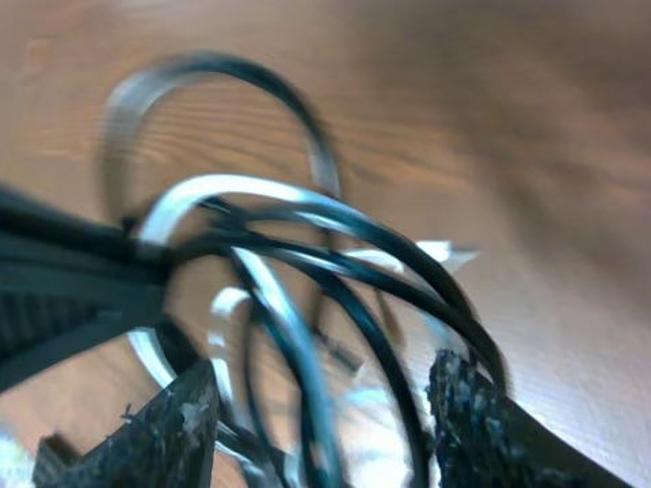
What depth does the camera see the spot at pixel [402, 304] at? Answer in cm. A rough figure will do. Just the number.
32
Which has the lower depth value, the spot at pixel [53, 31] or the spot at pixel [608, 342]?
spot at pixel [608, 342]
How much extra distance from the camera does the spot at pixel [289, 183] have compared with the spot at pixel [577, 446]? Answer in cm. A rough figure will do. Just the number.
15
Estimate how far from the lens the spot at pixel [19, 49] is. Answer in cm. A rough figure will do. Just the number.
81
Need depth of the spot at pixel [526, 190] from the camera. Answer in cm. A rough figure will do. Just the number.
28
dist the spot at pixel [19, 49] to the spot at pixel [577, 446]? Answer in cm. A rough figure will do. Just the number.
103
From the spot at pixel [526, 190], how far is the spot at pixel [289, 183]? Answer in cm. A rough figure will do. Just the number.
20
